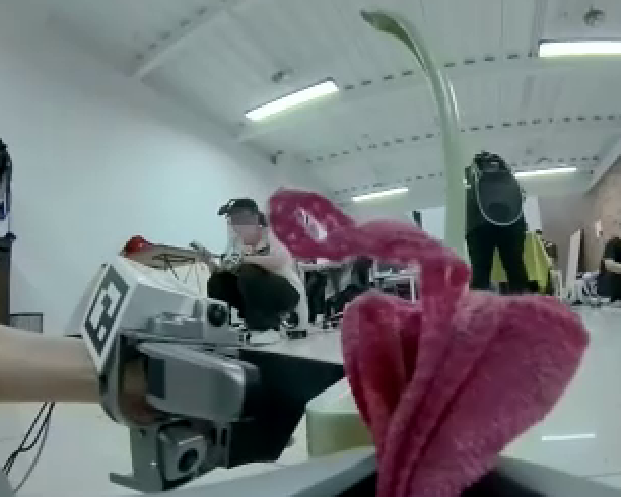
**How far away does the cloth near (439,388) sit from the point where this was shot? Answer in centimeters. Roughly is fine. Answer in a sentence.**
In camera coordinates, the cloth near (439,388) has a depth of 6 centimeters.

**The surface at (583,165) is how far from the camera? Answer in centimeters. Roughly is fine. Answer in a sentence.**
In camera coordinates, the surface at (583,165) has a depth of 428 centimeters.

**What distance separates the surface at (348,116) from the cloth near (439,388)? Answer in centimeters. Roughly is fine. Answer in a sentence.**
The surface at (348,116) and the cloth near (439,388) are 472 centimeters apart.

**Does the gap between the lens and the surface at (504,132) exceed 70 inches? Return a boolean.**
True

